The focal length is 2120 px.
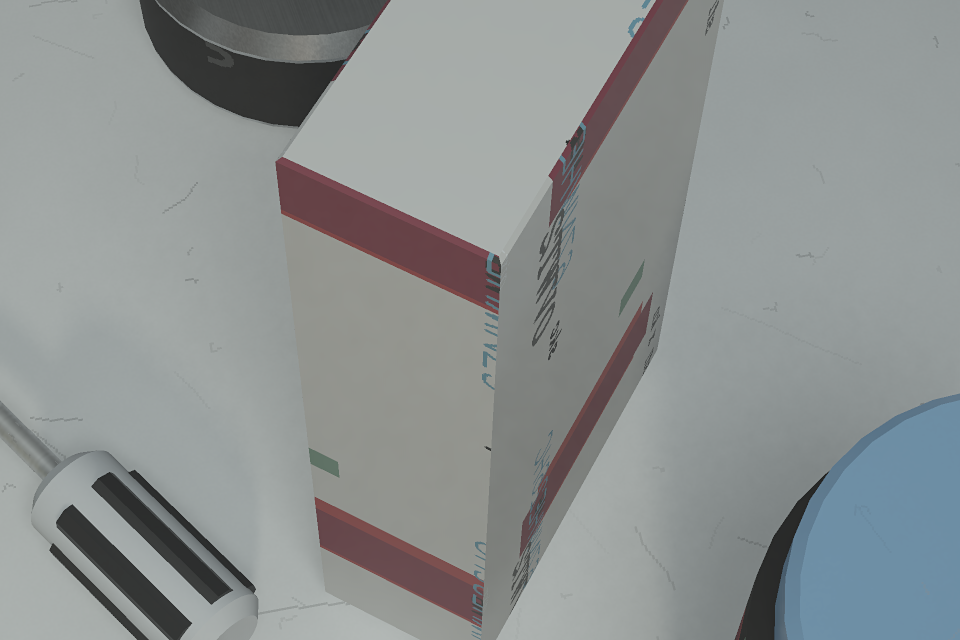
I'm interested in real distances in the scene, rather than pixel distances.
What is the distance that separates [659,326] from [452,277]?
6.43 inches

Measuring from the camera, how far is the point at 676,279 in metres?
0.486

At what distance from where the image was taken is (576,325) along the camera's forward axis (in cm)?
37.0

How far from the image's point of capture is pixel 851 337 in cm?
47.9

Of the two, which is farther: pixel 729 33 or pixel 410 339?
pixel 729 33

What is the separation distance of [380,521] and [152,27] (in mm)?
159

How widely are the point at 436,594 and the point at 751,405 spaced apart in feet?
0.313

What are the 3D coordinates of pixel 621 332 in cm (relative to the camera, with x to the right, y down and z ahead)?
(2.8, 0.2, 41.9)

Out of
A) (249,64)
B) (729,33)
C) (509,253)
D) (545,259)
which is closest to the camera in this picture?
(509,253)

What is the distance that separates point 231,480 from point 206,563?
35 millimetres

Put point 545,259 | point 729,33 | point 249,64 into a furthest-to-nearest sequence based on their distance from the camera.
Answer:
point 729,33 → point 249,64 → point 545,259

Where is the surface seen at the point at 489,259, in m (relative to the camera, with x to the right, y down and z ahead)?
(0.001, -0.008, 0.297)

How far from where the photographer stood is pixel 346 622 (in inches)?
17.45

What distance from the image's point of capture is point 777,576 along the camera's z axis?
13.26 inches

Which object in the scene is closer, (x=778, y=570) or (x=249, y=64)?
(x=778, y=570)

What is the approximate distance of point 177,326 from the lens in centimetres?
47.7

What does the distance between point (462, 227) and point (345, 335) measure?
0.157ft

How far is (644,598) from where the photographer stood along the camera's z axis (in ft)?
1.467

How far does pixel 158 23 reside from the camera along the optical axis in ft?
1.617

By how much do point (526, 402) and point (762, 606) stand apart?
0.054 m

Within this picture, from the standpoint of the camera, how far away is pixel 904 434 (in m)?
0.331

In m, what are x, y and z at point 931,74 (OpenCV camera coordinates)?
(0.110, -0.060, 0.516)

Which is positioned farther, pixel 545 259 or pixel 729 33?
pixel 729 33
